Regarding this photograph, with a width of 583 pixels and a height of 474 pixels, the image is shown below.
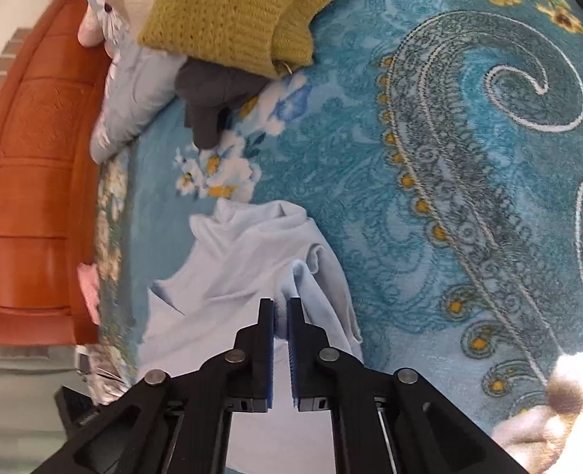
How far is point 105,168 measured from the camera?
2.211 ft

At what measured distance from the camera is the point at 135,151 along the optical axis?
453 millimetres

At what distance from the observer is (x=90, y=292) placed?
2.217 ft

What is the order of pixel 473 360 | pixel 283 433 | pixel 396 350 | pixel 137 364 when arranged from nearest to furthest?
pixel 473 360, pixel 396 350, pixel 283 433, pixel 137 364

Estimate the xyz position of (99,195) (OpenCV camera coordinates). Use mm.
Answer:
(-666, -149, 706)

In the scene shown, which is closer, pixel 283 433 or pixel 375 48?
pixel 375 48

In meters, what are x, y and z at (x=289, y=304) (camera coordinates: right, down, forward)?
(-0.001, 0.030, 0.113)

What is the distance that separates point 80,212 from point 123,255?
48.1 centimetres

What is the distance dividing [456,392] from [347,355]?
3.32 inches

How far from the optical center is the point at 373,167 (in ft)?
0.455

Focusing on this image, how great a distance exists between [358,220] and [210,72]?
177 millimetres

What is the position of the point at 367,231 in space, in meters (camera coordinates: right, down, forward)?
(0.043, -0.003, 0.142)

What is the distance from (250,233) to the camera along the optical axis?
168 mm

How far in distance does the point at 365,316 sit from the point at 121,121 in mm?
522

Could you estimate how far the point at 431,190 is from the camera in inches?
4.60

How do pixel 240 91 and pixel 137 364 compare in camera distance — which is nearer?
pixel 240 91

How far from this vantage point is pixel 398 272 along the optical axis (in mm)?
128

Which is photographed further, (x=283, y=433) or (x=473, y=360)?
(x=283, y=433)

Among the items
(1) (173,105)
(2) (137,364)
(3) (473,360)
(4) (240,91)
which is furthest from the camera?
(2) (137,364)

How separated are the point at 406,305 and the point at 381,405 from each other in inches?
2.73

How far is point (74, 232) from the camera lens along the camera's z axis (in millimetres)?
689

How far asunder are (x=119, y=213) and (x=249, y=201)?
49.6cm

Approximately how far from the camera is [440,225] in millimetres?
114
